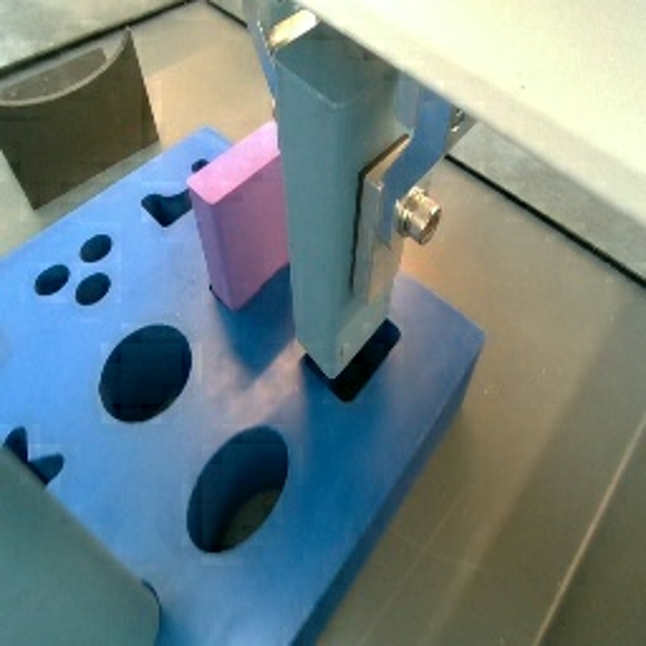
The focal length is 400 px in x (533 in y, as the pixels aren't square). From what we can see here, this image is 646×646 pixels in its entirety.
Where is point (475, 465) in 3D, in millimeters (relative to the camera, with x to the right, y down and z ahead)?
(84, 55, 208)

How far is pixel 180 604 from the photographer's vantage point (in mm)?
133

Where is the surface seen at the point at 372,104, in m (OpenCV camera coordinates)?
(0.015, -0.045, 0.106)

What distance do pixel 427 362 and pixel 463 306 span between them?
97 millimetres

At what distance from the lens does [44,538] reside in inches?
2.88

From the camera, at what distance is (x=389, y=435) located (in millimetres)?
163

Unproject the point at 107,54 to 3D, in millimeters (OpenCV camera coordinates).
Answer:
(-255, -250, 480)

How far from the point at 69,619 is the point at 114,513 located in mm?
71

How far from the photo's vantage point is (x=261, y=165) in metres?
0.172

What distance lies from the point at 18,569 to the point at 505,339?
24.9 cm

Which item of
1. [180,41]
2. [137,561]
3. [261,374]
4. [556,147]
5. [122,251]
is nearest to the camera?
[556,147]

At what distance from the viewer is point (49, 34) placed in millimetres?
479

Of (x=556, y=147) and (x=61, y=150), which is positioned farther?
(x=61, y=150)

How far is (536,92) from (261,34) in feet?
0.286

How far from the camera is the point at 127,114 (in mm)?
355

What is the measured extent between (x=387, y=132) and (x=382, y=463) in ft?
0.306

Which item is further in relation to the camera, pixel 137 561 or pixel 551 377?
pixel 551 377

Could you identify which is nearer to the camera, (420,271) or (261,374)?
(261,374)

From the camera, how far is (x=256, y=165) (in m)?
0.172

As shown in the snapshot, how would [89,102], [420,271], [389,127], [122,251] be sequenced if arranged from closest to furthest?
[389,127] → [122,251] → [420,271] → [89,102]

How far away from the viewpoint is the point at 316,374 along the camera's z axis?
0.586ft

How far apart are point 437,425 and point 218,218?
11.8cm

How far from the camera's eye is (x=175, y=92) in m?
0.427
